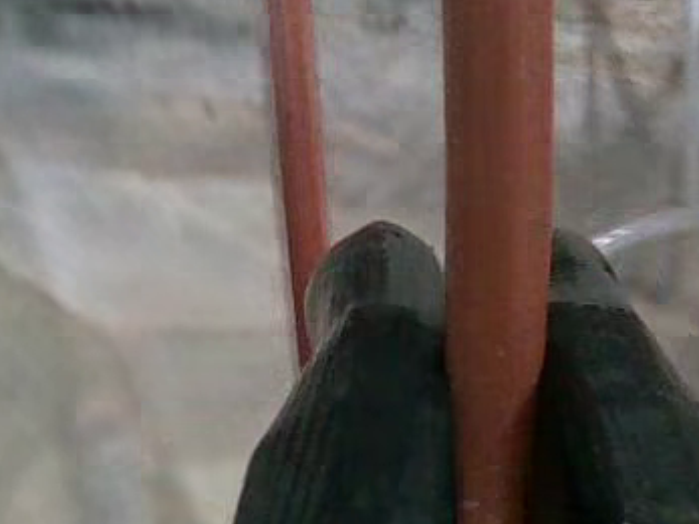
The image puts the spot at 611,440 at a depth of 2.3 inches.
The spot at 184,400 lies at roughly 30.5 inches from the camera.
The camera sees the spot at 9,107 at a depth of 28.1 inches.
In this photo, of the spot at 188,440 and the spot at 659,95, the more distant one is the spot at 659,95.
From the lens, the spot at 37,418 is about 28.9 inches away.
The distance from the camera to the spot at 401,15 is 33.1 inches.
